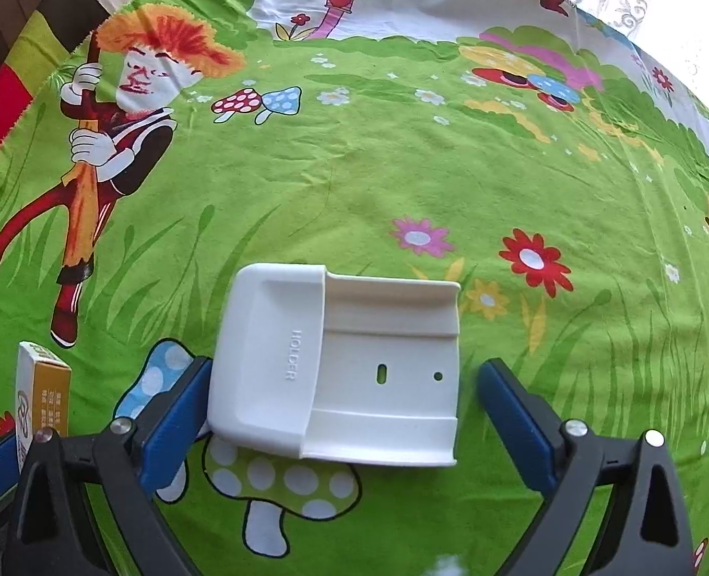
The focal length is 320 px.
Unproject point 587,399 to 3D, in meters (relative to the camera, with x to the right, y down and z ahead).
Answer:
(0.104, 0.052, 0.110)

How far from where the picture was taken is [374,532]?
3.64 inches

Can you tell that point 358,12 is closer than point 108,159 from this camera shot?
No

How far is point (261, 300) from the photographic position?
0.101 meters

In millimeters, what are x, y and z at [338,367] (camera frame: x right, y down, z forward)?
(-6, 29, 114)

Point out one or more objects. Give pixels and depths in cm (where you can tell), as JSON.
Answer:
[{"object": "box", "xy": [39, 391]}, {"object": "white plastic holder", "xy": [340, 371], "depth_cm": 11.4}, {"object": "tablecloth", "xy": [345, 177], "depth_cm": 15.0}]

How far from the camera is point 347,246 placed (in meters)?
0.135

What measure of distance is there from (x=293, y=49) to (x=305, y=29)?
0.046 meters

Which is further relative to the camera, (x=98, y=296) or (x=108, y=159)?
(x=108, y=159)

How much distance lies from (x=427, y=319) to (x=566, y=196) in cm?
12.2

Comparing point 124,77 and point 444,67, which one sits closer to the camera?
point 124,77

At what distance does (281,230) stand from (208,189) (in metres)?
0.050

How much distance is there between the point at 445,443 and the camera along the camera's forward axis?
0.331 ft

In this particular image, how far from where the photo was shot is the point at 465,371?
0.117 m

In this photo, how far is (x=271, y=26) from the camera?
218mm

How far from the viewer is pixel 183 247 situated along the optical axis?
0.134 meters

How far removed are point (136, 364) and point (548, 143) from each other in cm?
26.6

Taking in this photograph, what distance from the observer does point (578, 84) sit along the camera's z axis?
0.214 meters
